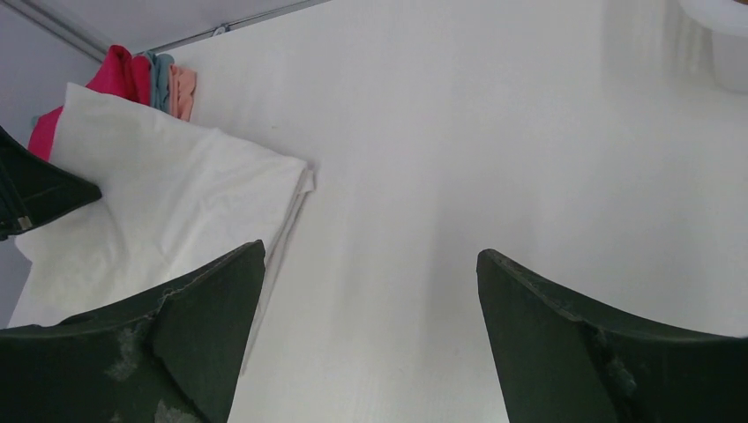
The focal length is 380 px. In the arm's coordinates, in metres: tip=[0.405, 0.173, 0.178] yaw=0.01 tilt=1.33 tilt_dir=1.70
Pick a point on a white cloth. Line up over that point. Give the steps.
White cloth: pixel (204, 193)
Where the gripper would land: (470, 315)
Offset right in the picture ≈ -0.270 m
Offset up in the picture ≈ 0.145 m
Picture right, in the arm's axes = (cos(yaw), sin(yaw)) = (cos(0.01), sin(0.01)) = (1.000, 0.010)
Picture up, in the arm's axes = (-sin(yaw), cos(yaw)) = (-0.010, 1.000)
Move = offset right * picture right + offset up * picture up = -0.270 * (1.000, 0.010) + 0.145 * (-0.010, 1.000) = (-0.271, 0.142) m
Target = tip + move = (0.405, 0.173) + (-0.271, 0.142) = (0.134, 0.315) m
Distance to move = sqrt((-0.271)^2 + 0.142^2) = 0.306 m
Lined up before the move (within 0.02 m)? 0.306 >= 0.02, so no
